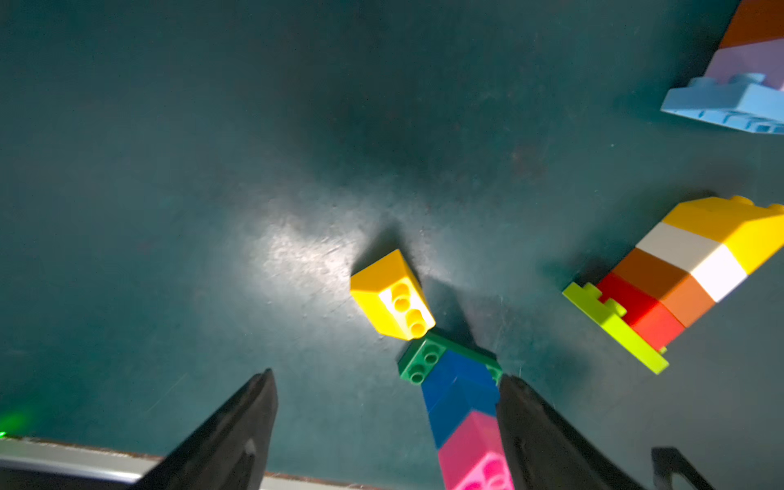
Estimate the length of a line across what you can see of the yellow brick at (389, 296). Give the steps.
Real size ≈ 4.0 cm
Opposite edges: (371, 265), (414, 338)
Size in pixels = √((414 − 371)² + (338 − 265)²) = 85 px
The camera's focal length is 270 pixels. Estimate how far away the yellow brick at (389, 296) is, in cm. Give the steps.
Distance = focal length × real size / size in pixels = 270 × 4.0 / 85 = 12.7 cm
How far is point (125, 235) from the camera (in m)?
0.132
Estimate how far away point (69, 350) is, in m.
0.151
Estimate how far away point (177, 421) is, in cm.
17.6
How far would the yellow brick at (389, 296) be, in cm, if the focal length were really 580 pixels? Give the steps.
Distance = focal length × real size / size in pixels = 580 × 4.0 / 85 = 27.3 cm
